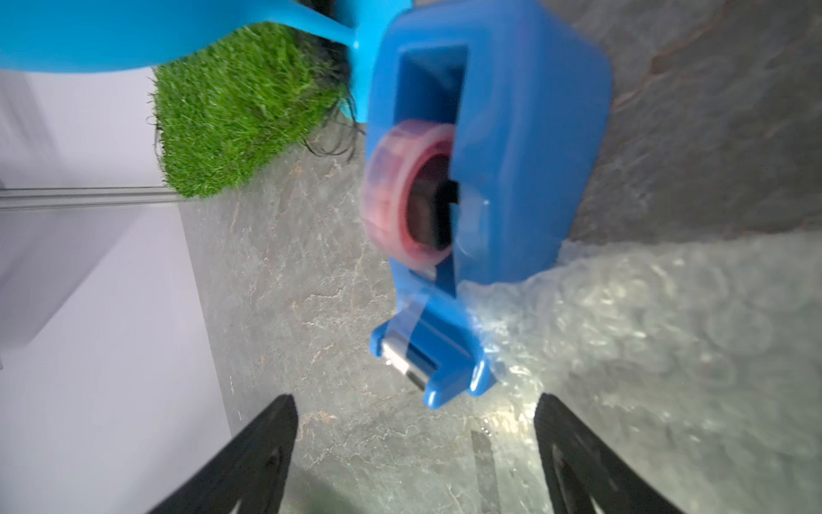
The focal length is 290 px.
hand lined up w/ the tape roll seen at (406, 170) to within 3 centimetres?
No
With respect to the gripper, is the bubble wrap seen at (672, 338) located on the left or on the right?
right
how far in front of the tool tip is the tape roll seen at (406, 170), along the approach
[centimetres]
1.1
